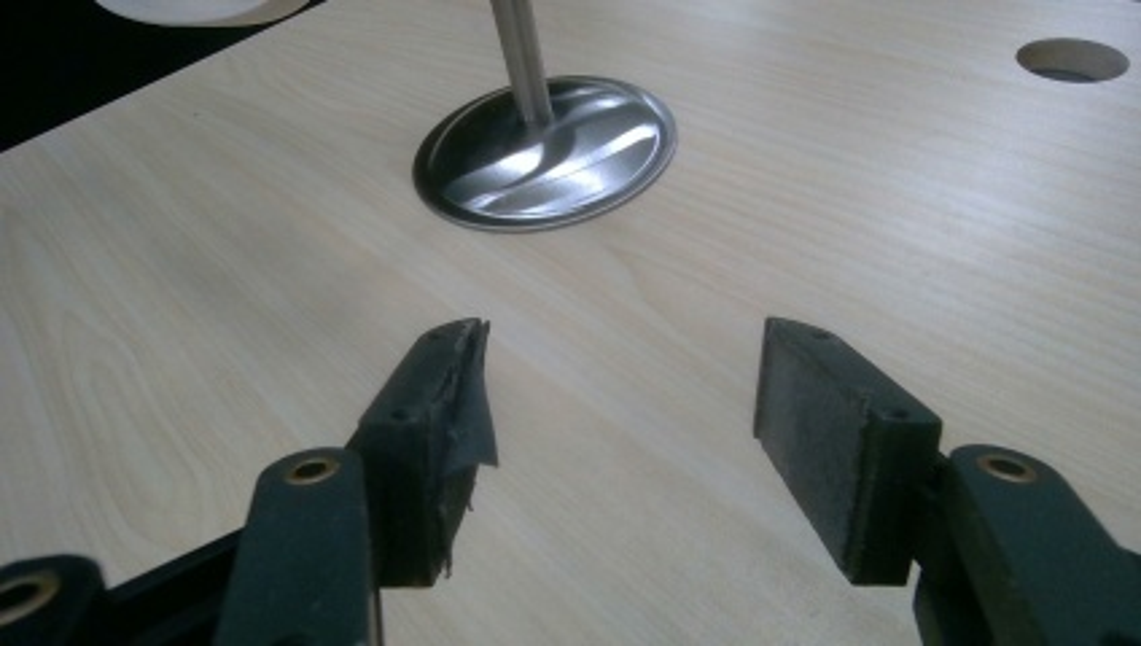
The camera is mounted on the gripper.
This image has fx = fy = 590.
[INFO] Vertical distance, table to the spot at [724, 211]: 0.0 cm.
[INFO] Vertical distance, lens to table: 18.7 cm.
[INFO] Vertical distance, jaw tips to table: 9.6 cm.
